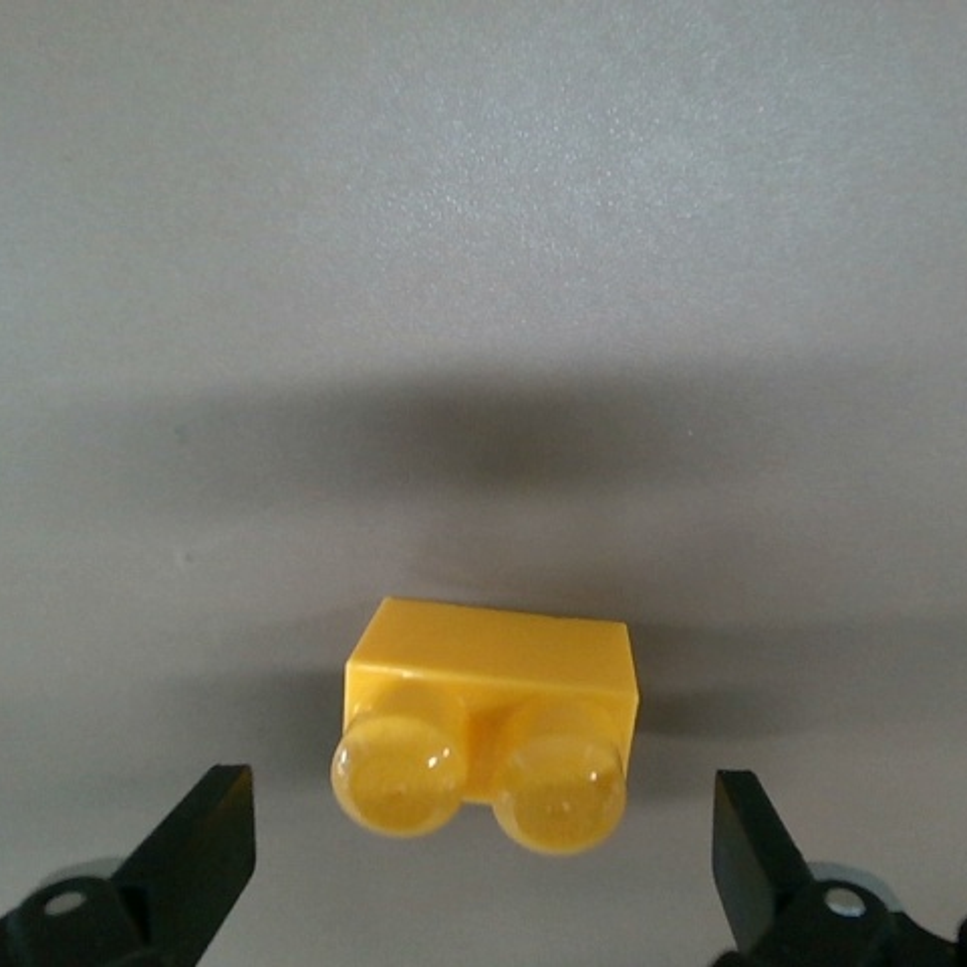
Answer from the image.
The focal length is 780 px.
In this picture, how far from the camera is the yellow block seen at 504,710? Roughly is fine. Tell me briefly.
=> 165 millimetres, roughly.
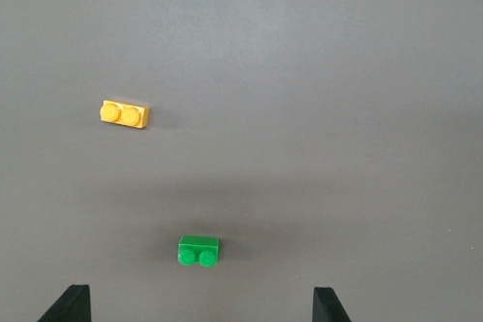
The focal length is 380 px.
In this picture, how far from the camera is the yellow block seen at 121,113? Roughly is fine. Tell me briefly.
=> 561 millimetres, roughly.
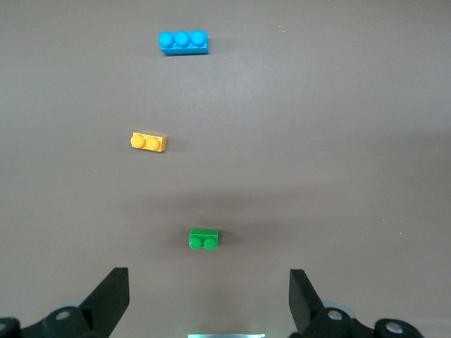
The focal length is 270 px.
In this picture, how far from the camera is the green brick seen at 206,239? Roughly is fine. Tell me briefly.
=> 599 millimetres, roughly.
